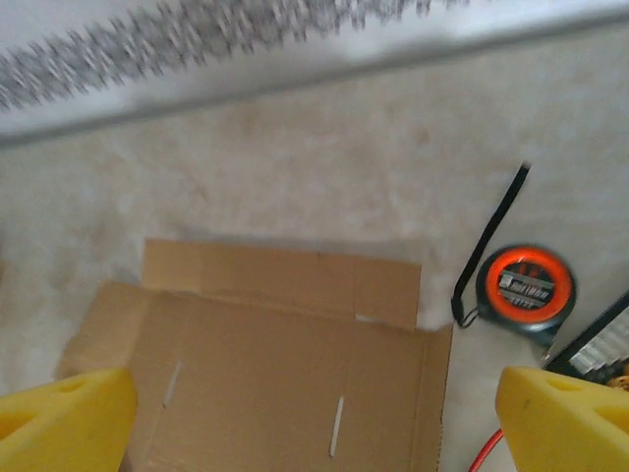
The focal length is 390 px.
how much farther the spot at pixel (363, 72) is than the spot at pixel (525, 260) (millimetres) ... 165
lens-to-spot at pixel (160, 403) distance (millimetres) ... 319
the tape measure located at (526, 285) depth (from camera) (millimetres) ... 229
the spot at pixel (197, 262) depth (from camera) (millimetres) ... 346
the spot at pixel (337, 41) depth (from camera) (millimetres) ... 384
